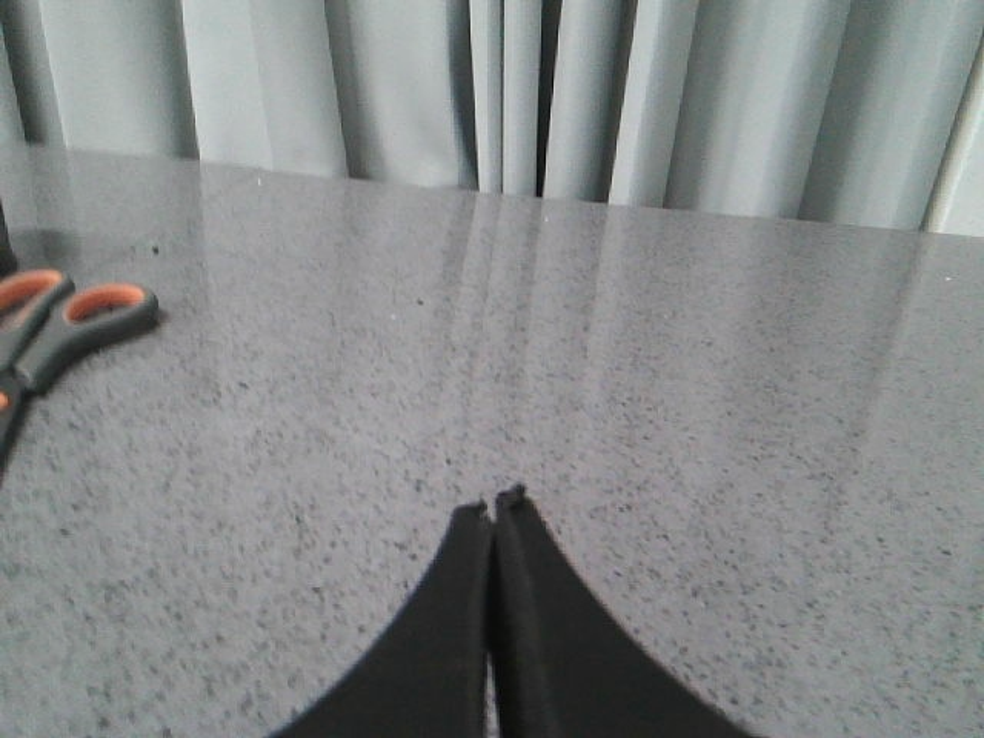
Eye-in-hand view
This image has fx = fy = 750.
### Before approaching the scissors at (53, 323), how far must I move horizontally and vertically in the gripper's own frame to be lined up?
19.3 centimetres left, 3.4 centimetres down

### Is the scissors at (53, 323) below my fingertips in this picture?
no

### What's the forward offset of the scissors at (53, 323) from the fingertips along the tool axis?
~22.1 centimetres

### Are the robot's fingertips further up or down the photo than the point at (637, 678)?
up

